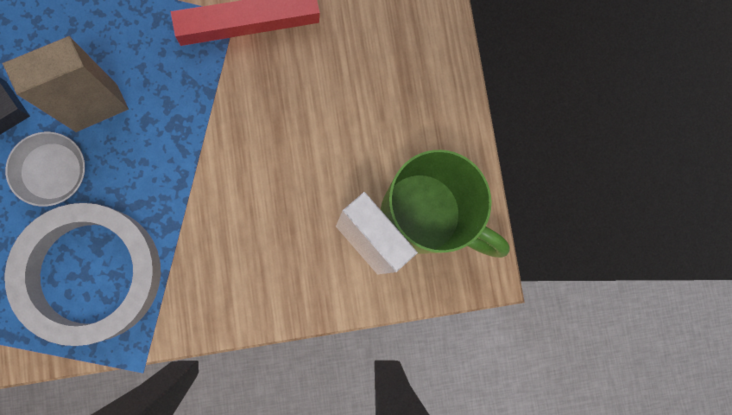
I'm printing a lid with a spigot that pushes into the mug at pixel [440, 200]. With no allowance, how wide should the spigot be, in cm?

About 6.8 cm

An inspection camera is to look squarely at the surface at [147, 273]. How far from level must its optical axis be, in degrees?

About 88°

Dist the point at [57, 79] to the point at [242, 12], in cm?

About 15.5 cm

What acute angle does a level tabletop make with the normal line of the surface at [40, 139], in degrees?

About 33°

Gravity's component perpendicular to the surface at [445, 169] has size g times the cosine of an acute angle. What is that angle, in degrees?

About 88°

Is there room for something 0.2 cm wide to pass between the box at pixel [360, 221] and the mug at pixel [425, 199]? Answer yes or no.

Yes

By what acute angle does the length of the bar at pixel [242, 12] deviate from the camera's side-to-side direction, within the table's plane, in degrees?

About 12°

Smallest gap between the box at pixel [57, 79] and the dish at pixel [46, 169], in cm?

About 0.7 cm

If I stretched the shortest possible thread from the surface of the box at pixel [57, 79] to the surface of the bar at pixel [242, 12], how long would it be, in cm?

About 5.9 cm

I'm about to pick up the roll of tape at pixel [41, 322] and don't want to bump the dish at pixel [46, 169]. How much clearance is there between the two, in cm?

About 0.6 cm

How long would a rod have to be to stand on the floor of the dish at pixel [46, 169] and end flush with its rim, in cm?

About 0.9 cm

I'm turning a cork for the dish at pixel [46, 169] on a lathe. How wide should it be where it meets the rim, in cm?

About 5.5 cm

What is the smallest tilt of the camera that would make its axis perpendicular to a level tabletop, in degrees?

About 9°

